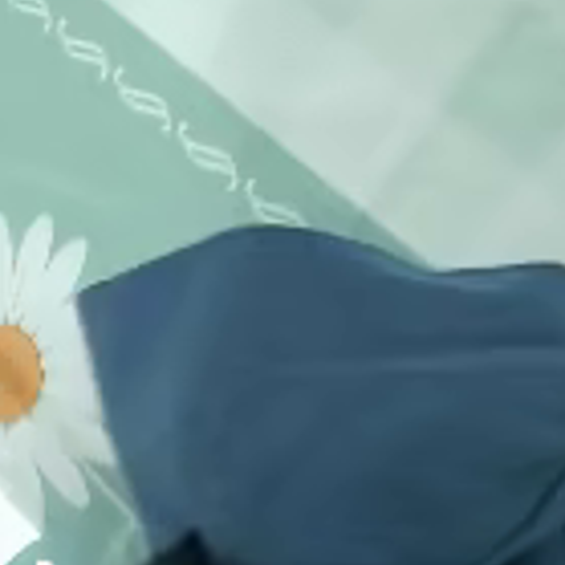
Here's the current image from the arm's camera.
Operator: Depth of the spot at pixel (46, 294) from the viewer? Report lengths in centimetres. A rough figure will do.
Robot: Estimated at 37 centimetres.
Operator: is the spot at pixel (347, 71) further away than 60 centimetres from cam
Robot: no
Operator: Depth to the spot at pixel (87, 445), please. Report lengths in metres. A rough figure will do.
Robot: Approximately 0.35 metres.
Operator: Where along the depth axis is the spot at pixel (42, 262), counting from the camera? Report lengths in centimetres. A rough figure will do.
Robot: 37 centimetres from the camera.
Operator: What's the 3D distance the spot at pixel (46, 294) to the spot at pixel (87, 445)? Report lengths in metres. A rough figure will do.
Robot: Approximately 0.06 metres.
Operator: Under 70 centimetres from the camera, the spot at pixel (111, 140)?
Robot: yes
